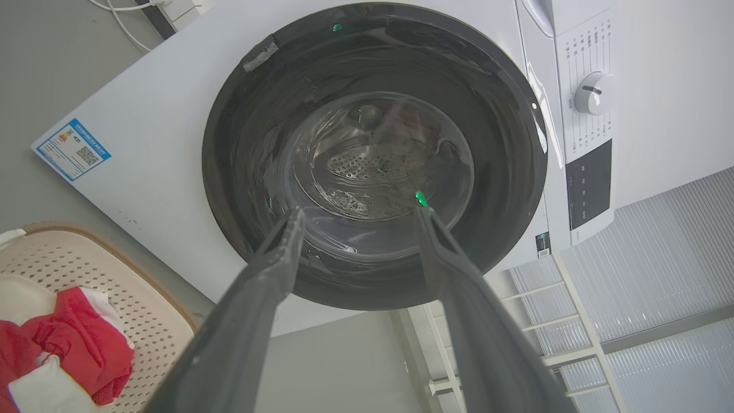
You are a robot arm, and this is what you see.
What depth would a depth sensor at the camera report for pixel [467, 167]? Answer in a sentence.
Pixel [467, 167] lies at roughly 43.2 cm from the camera.

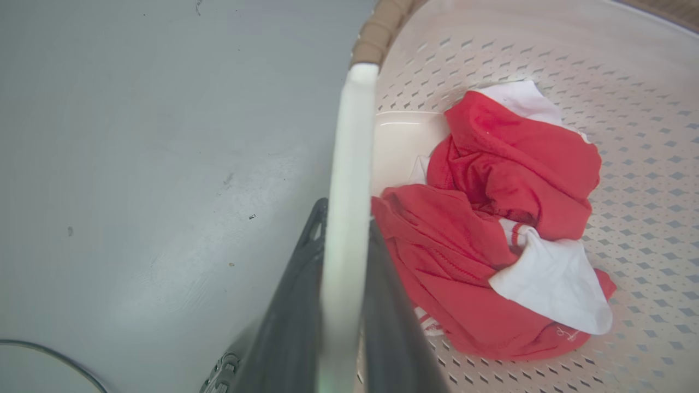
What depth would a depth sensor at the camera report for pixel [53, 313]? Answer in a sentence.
Pixel [53, 313] lies at roughly 31.6 cm from the camera.

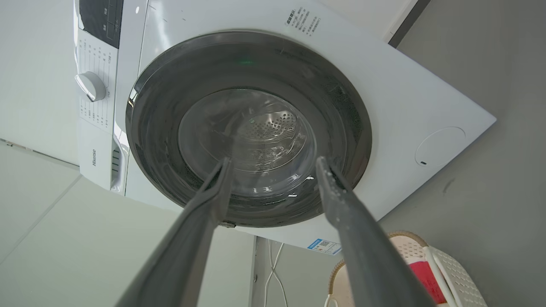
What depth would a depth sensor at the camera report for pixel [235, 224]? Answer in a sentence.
Pixel [235, 224] lies at roughly 57.2 cm from the camera.

